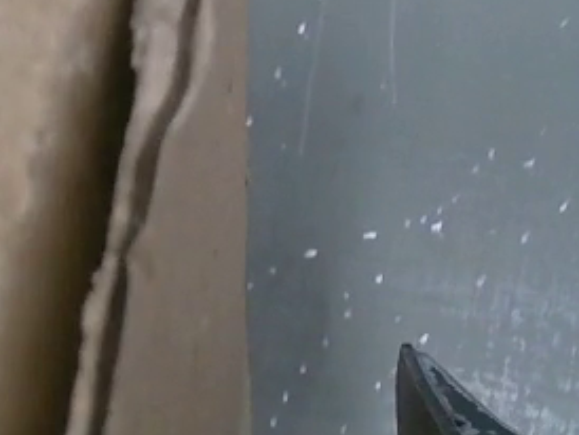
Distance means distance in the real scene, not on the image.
pixel 277,332 → pixel 396,332 length: 31 millimeters
depth reading for pixel 396,332: 212 millimeters
camera-to-pixel 320,108 distance: 217 millimeters
range to pixel 277,332: 214 millimeters
pixel 489,22 camera range: 216 millimeters
